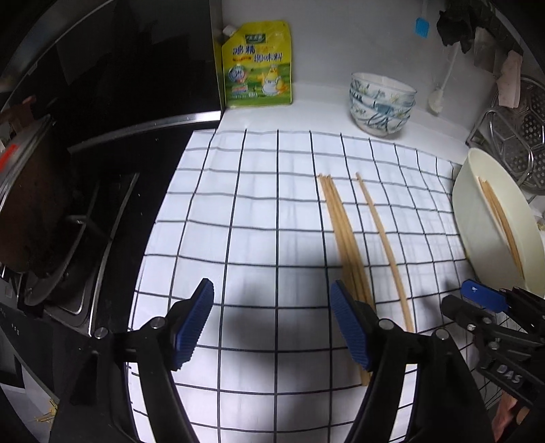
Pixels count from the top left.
The spot at pixel x=277, y=176 or the spot at pixel x=278, y=372, farther from camera?
Answer:
spot at pixel x=277, y=176
distance from camera to the spot at pixel x=373, y=347 in centimeters? Leave out the unit.
Answer:
6.4
the camera and the spot at pixel x=206, y=381 less than 6 centimeters apart? Yes or no?
Answer:
no
farther from camera: the spot at pixel x=215, y=310 or the spot at pixel x=182, y=81?
Answer:
spot at pixel x=182, y=81
Distance of the spot at pixel x=380, y=212 from the lens in centimeters? Leave out the unit.
Answer:
22.5
What's the spatial distance between the spot at pixel x=215, y=310 and the spot at pixel x=278, y=372 in centimeters? Leave out the unit.
Answer:
7.5
what is distance between the spot at pixel x=373, y=347 and the spot at pixel x=277, y=176
Measure in centimeters. Leave out the unit.
Answer:
21.4
Estimate how far the spot at pixel x=380, y=212 lies from the spot at pixel x=206, y=381 in the physical scene. Measure in centimeters. Leave out the unit.
Answer:
25.3
